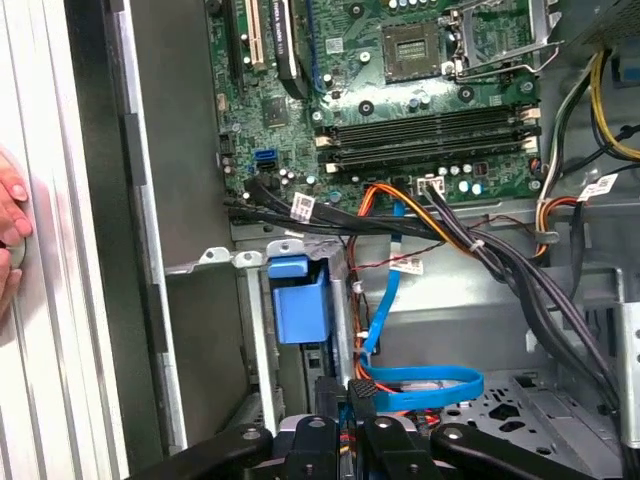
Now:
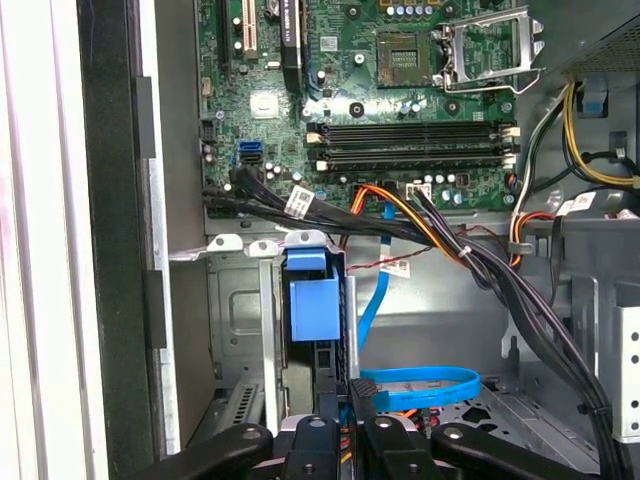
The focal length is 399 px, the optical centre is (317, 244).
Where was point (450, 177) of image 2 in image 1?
[466, 167]
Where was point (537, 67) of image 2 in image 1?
[555, 41]
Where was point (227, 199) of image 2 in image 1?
[241, 208]
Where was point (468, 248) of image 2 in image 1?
[480, 241]
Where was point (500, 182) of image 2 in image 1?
[524, 167]
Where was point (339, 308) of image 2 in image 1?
[325, 311]
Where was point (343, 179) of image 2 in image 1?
[355, 179]
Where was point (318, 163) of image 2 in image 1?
[327, 166]
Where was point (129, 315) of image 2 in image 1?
[133, 324]
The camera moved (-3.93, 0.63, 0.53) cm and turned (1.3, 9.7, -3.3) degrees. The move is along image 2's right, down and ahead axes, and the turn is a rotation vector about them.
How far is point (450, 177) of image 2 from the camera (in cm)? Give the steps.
Match in image 1: (466, 167)
Lens distortion: small
Without the rotation = (466, 167) rotated by (-1.3, -9.7, 3.3) degrees = (396, 186)
Parallax in x = 396 - 450 = -54 px
Pixels from centre = 396 - 317 = 79 px
Depth = (focal length × move right - pixels from centre × move ahead) / parallax = (399 × (-3.93) - 79 × 0.53) / (-54) = (-1568.07 - 41.87) / (-54) = -1609.94 / (-54) = 29.8 cm
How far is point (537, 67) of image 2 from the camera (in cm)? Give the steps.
Match in image 1: (555, 41)
Lens distortion: small
Without the rotation = (555, 41) rotated by (-1.3, -9.7, 3.3) degrees = (479, 79)
Parallax in x = 479 - 537 = -58 px
Pixels from centre = 479 - 317 = 162 px
Depth = (focal length × move right - pixels from centre × move ahead) / parallax = (399 × (-3.93) - 162 × 0.53) / (-58) = (-1568.07 - 85.86) / (-58) = -1653.93 / (-58) = 28.5 cm
